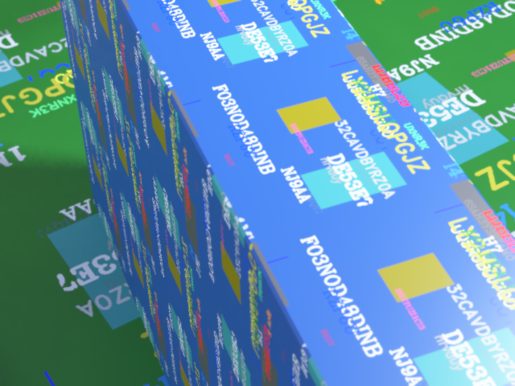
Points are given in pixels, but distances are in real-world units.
How far are the spot at (286, 62) and the spot at (402, 118) from each other?
0.041 meters
Which lies at the greater depth: the spot at (202, 375) or the spot at (286, 62)?
the spot at (202, 375)
Is the spot at (185, 351) nearer to the camera than the spot at (402, 118), or the other way round?
the spot at (402, 118)
Quick one: depth of the spot at (109, 159)?
0.477 meters
Which one is closer up, the spot at (374, 128) or the spot at (415, 92)?
the spot at (374, 128)
How much is the distance from the spot at (374, 128) to the spot at (202, 375)?
0.131 meters
